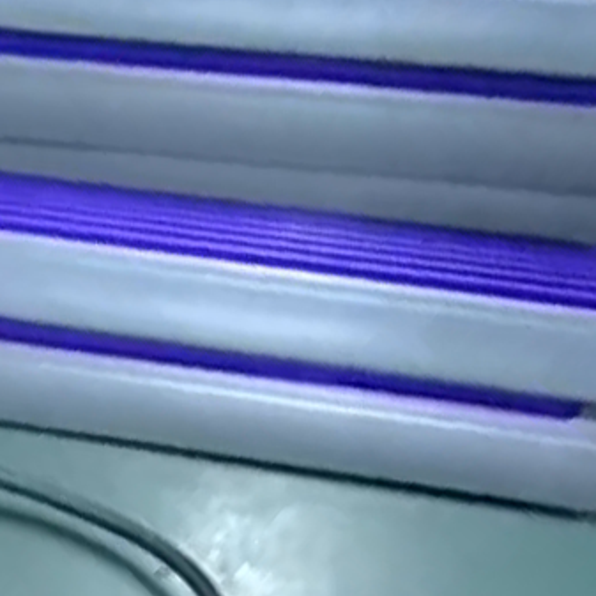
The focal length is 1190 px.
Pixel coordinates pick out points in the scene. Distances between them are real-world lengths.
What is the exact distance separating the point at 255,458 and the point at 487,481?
8.0 centimetres

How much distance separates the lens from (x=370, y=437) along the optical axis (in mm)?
412

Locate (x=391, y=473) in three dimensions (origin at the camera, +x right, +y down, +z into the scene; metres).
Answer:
(0.032, 0.061, 0.414)

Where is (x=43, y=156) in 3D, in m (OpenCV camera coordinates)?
(-0.095, -0.053, 0.444)

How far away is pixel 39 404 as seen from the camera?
1.384 feet

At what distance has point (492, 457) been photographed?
41.0 cm

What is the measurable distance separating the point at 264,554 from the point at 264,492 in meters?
0.023

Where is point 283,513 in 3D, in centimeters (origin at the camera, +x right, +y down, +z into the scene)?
(-0.5, 7.4, 40.8)

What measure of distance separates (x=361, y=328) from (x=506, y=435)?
0.203ft

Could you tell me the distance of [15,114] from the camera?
431 millimetres

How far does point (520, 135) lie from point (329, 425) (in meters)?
0.116

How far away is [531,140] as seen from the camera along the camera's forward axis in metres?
0.413

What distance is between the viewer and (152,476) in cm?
41.5

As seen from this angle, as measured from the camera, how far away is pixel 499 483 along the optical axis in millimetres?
412

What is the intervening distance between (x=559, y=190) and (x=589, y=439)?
3.43 inches

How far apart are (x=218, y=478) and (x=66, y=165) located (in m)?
0.130

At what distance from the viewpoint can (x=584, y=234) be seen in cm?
43.6

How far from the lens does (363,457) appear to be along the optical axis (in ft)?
1.356
